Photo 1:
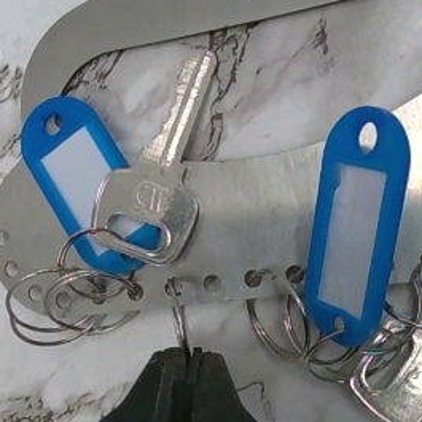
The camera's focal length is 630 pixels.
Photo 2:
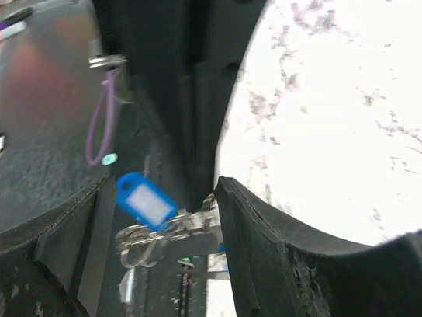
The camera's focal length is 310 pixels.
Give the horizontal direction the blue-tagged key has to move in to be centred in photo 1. Left.
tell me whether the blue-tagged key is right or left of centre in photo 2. Left.
